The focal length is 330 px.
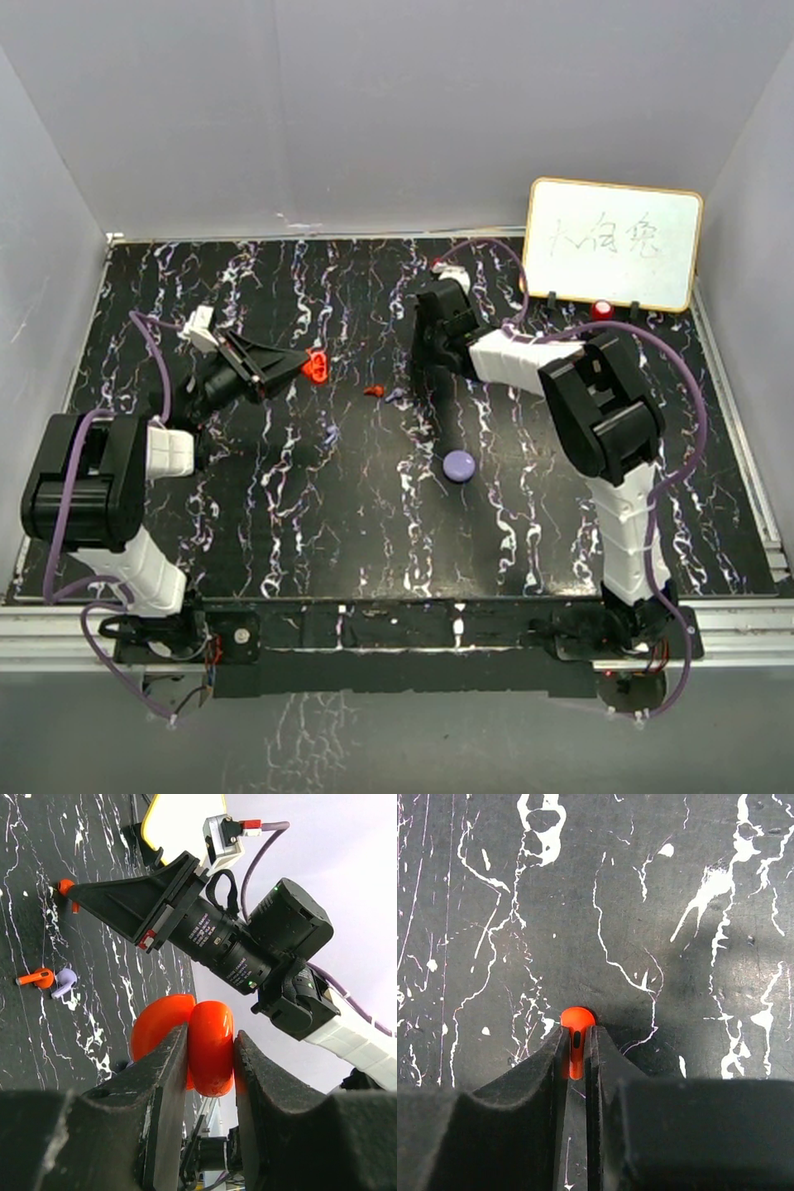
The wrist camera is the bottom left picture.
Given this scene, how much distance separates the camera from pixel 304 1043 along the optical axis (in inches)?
32.97

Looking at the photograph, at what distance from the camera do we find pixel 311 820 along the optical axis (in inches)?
29.40

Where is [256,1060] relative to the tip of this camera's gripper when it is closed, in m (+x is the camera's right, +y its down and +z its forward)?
(0.013, 0.002, -0.047)

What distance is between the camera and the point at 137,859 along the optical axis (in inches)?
20.95

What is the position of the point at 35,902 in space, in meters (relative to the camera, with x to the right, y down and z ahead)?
(-0.138, -0.077, 0.280)

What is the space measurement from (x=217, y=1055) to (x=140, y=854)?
50.3 cm

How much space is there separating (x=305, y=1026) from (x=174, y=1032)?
0.236m

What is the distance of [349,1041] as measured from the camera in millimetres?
378

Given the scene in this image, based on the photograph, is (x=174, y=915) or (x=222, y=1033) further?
(x=174, y=915)

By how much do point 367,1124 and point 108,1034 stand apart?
0.363 metres

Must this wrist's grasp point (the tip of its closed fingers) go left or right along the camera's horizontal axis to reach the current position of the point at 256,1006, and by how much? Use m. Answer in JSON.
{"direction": "right", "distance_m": 0.058}

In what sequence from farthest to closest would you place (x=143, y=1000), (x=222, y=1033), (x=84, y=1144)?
(x=143, y=1000), (x=222, y=1033), (x=84, y=1144)

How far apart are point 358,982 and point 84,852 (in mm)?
673

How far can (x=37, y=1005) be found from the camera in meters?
0.267

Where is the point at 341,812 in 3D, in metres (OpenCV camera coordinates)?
(0.332, -0.416, 0.730)

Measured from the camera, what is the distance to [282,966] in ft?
1.097

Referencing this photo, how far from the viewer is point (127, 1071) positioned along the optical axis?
0.312ft

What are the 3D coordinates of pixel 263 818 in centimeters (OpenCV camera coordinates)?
(15.7, -41.8, 77.3)

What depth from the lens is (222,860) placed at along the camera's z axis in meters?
0.320

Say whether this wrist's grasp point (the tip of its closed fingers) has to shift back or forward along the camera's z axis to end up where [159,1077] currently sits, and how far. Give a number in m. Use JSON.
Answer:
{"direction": "back", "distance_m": 0.060}

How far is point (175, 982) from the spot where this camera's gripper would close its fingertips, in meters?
0.519

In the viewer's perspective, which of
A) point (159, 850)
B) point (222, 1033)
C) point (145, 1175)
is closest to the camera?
point (145, 1175)

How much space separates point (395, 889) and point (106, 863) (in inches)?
25.61

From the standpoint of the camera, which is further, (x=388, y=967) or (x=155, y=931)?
(x=388, y=967)

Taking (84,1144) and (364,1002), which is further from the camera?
(364,1002)

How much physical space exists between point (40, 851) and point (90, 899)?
0.193 feet

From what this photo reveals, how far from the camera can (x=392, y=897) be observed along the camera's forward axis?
72.7 cm
